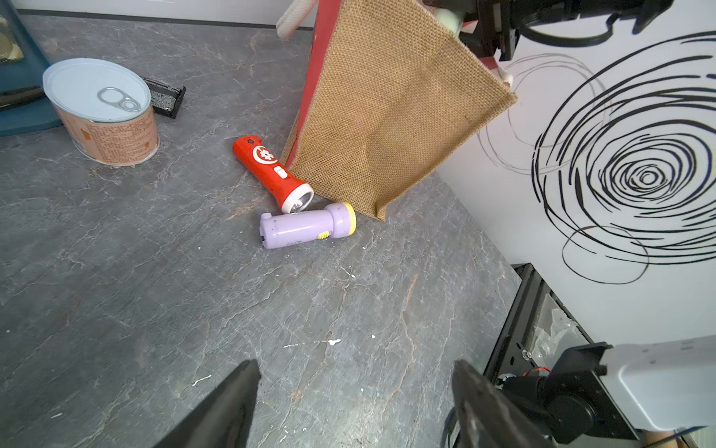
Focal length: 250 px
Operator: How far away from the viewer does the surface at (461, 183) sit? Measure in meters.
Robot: 0.599 meters.
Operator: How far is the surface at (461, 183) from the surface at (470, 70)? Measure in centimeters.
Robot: 39.3 centimeters.
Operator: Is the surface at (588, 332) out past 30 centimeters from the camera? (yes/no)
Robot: Yes.
